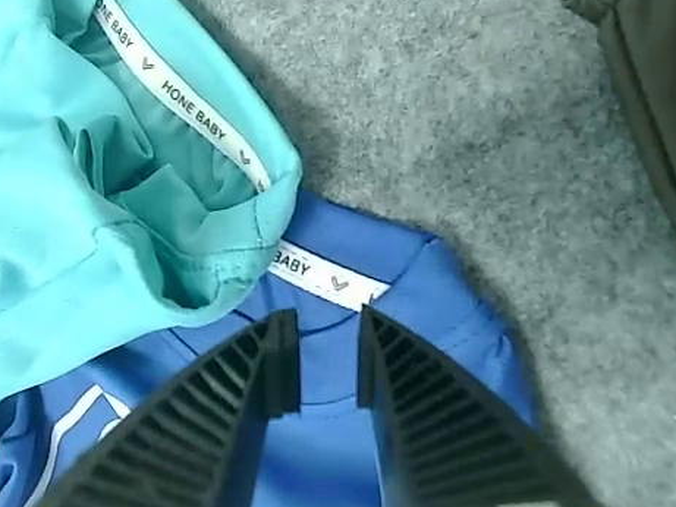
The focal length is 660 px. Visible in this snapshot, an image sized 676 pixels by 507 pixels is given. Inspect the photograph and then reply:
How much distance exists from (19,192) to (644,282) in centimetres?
15.7

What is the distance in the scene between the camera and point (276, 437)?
19.9 centimetres

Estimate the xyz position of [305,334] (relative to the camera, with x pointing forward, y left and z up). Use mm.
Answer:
(194, 9, -24)

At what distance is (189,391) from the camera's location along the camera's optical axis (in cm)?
10.6

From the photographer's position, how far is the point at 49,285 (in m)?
0.200

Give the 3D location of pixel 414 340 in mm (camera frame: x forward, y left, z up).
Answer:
(119, -14, -16)

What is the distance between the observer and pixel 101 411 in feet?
0.751

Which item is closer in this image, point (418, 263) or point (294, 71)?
point (418, 263)

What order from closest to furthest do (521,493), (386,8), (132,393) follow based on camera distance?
1. (521,493)
2. (386,8)
3. (132,393)

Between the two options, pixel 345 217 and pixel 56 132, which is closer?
pixel 56 132

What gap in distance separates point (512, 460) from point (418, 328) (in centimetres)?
8.4

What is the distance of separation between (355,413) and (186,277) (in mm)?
61

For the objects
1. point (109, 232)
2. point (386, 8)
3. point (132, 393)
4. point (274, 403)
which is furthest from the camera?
point (132, 393)

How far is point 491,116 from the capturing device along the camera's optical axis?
0.558ft

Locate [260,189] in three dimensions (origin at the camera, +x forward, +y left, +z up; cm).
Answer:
(19.4, 2.3, 1.9)

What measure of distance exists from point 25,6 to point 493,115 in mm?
151

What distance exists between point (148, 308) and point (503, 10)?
115 mm

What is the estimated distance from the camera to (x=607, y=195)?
160mm

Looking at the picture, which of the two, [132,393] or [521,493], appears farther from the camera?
[132,393]

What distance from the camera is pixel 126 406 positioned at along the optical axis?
0.693 ft

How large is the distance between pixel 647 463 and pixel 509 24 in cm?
11.2

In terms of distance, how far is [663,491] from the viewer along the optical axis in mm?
158

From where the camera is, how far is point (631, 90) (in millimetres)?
153
